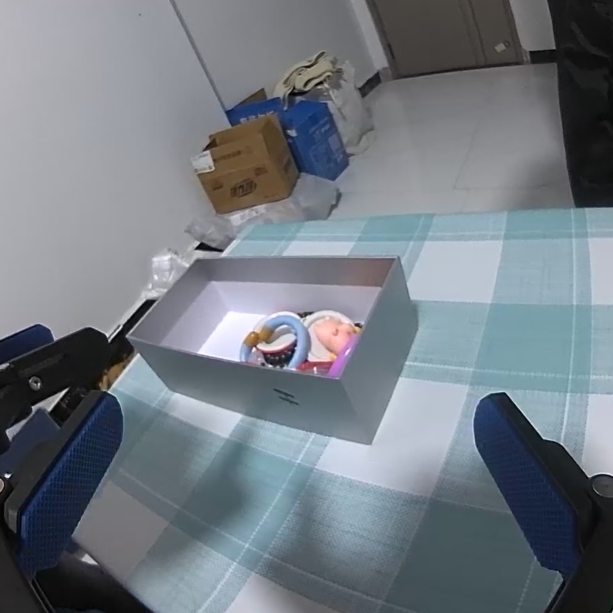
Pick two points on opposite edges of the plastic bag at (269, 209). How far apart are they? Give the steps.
True size ≈ 49.4 cm
Endpoints: (189, 234), (337, 189)
Size in pixels = √((337 - 189)² + (234 - 189)²) = 155 px
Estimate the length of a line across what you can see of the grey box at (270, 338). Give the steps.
True size ≈ 11.4 cm
Endpoints: (251, 416), (291, 257)
Size in pixels = √((291 - 251)² + (416 - 257)²) = 164 px
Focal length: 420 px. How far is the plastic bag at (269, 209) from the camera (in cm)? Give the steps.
Distance from the camera = focal length × true size / size in pixels = 420 × 49.4 / 155 = 133.9 cm
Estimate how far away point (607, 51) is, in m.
0.29
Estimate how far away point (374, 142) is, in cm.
170.9
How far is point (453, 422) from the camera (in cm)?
21.5
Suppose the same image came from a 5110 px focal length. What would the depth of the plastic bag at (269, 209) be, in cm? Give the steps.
Distance from the camera = focal length × true size / size in pixels = 5110 × 49.4 / 155 = 1628.6 cm
